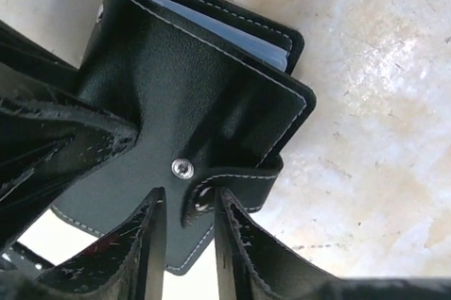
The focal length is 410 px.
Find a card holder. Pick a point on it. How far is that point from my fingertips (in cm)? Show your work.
Where the fingertips would meet: at (190, 194), depth ~ 14.9 cm
Card holder: at (188, 64), depth ~ 13.5 cm
Ahead = object depth - fingertip depth = 13.5 - 14.9 = -1.4 cm
Right of the fingertips ~ 0.0 cm
Down from the fingertips ~ -4.5 cm
Distance = sqrt(ahead**2 + right**2 + down**2) = sqrt((-1.4)**2 + 0.0**2 + (-4.5)**2) = 4.7 cm
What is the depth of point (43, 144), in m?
0.11
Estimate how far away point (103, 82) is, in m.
0.15
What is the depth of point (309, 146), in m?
0.16
